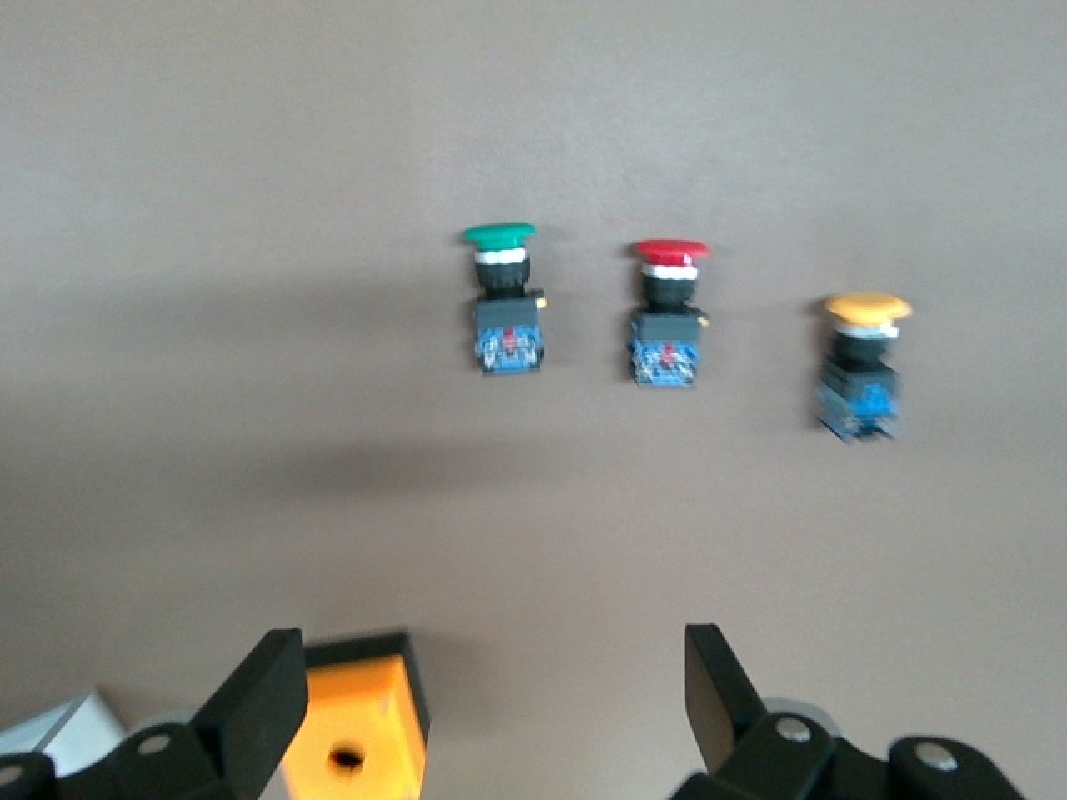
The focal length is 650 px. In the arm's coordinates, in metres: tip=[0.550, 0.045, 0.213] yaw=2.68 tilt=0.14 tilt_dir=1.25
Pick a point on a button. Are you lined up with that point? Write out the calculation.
Button: pixel (502, 304)
Going straight down, the gripper lands at: (507, 408)
Offset right in the picture ~ -0.001 m
Offset up in the picture ~ 0.064 m
Picture right, in the arm's axes = (cos(yaw), sin(yaw)) = (cos(2.68), sin(2.68)) = (-0.895, 0.445)
Picture up, in the arm's axes = (-sin(yaw), cos(yaw)) = (-0.445, -0.895)
Move = offset right * picture right + offset up * picture up = -0.001 * (-0.895, 0.445) + 0.064 * (-0.445, -0.895) = (-0.028, -0.058) m
New position = tip + move = (0.550, 0.045) + (-0.028, -0.058) = (0.522, -0.013) m
Length of the move = sqrt((-0.028)**2 + (-0.058)**2) = 0.064 m
Lined up (within 0.02 m)? 0.064 >= 0.02, so no
